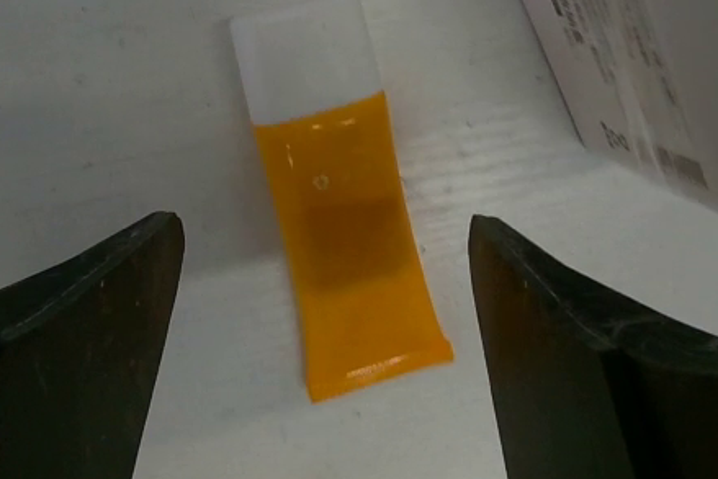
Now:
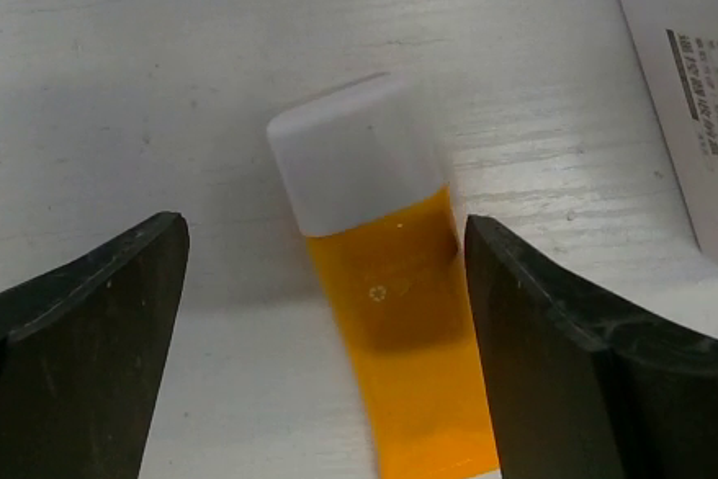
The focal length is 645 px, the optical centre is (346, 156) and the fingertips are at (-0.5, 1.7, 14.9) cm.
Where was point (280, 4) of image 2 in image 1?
out of view
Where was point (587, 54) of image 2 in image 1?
out of view
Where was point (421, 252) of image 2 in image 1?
[361, 147]
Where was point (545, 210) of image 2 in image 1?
[449, 118]
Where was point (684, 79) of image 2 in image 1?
out of view
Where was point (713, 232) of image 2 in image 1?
[588, 119]
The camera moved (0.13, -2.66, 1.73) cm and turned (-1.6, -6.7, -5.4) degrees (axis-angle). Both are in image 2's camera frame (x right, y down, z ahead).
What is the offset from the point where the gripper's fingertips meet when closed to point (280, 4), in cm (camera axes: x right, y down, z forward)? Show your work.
Same point in image 1: out of view, so can't triangulate
Depth by eye: about 15.0 cm
Right of the camera = (x - centre x) * depth / focal length = (280 - 346) * 15.0 / 645 = -1.5 cm
Down from the camera = (y - centre y) * depth / focal length = (4 - 156) * 15.0 / 645 = -3.5 cm
Offset = (right, down, depth) - fingertips = (-1.5, -3.5, 15.0) - (-0.5, 1.7, 14.9) = (-1.0, -5.2, 0.1) cm
Would closing now pinch that exact spot? no
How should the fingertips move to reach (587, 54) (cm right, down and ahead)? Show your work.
Same point in image 1: out of view, so can't triangulate
Depth by eye: about 15.6 cm
Right of the camera = (x - centre x) * depth / focal length = (587 - 346) * 15.6 / 645 = 5.8 cm
Down from the camera = (y - centre y) * depth / focal length = (54 - 156) * 15.6 / 645 = -2.5 cm
Offset = (right, down, depth) - fingertips = (5.8, -2.5, 15.6) - (-0.5, 1.7, 14.9) = (6.3, -4.2, 0.7) cm
Would closing now pinch that exact spot? no
